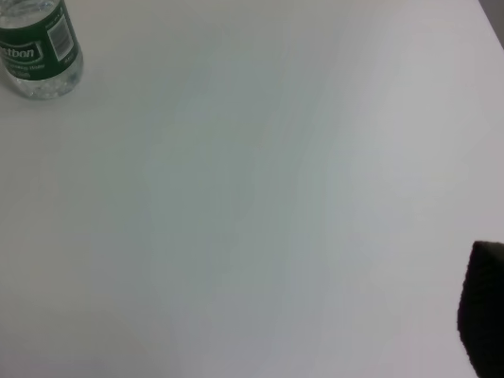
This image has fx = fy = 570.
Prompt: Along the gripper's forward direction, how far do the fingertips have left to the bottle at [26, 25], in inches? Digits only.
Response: 12.0

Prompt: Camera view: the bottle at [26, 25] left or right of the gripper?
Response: left

